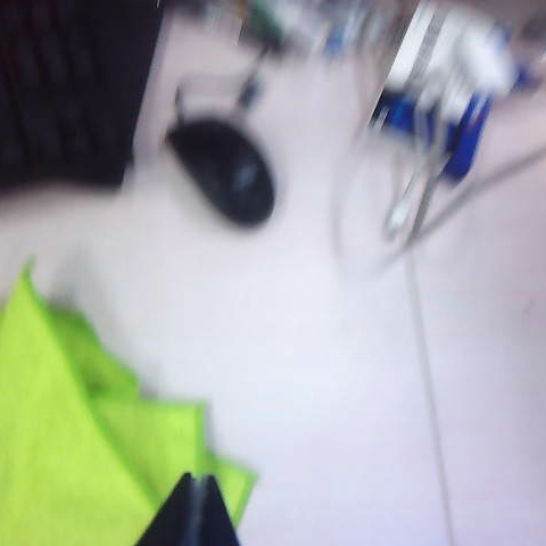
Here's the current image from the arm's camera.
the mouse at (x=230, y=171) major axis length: 0.10 m
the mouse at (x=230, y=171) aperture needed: 0.05 m
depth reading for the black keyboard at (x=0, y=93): 0.36 m
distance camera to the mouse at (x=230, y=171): 0.39 m
